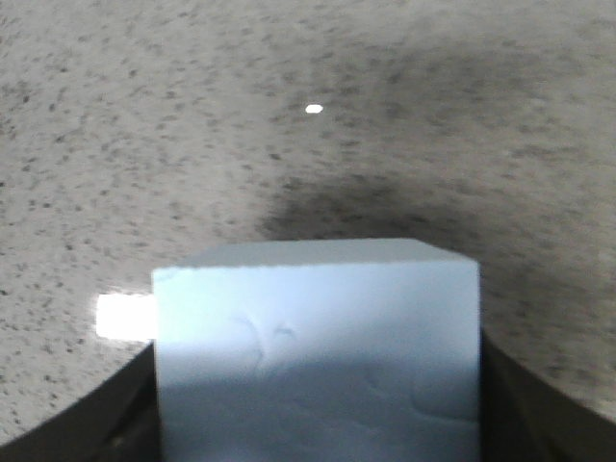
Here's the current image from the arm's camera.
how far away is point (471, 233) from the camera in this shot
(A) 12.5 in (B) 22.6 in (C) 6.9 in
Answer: C
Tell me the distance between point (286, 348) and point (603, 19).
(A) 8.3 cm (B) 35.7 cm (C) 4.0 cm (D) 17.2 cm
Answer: D
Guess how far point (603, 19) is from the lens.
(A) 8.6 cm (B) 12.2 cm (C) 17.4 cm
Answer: C
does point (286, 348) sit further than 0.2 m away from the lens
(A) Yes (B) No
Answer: B
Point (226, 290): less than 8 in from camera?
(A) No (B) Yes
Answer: B
